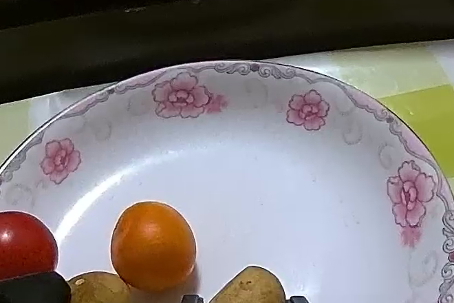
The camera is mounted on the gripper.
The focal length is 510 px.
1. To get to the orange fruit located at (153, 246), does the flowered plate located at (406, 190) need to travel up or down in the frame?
Down.
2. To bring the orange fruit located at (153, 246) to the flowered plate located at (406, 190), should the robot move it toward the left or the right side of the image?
Right.
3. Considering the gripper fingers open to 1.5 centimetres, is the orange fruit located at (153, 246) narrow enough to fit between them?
No.
